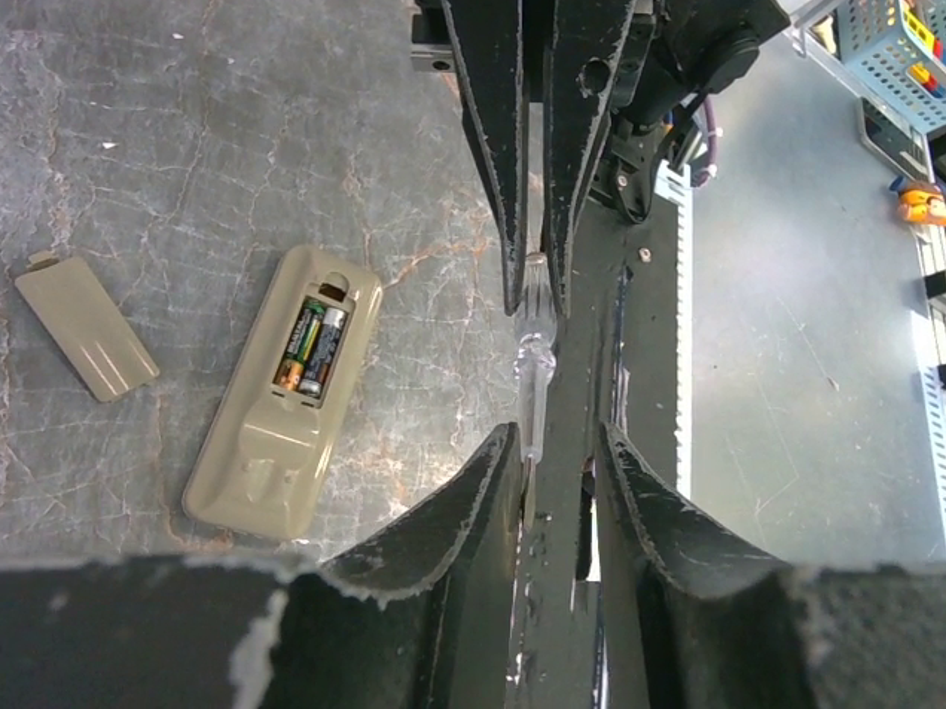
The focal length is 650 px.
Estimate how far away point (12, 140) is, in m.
0.259
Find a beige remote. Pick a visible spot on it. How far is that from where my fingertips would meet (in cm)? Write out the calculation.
Where the fingertips would meet: at (555, 434), depth ≈ 14.9 cm
Beige remote: at (253, 442), depth ≈ 25.9 cm
Ahead = object depth - fingertip depth = 25.9 - 14.9 = 11.0 cm
Right of the fingertips ≈ -12.3 cm
Down from the fingertips ≈ 1.7 cm
Distance = √(ahead² + right² + down²) = √(11.0² + (-12.3)² + 1.7²) = 16.6 cm
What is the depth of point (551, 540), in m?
0.354
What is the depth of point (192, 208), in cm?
29.3
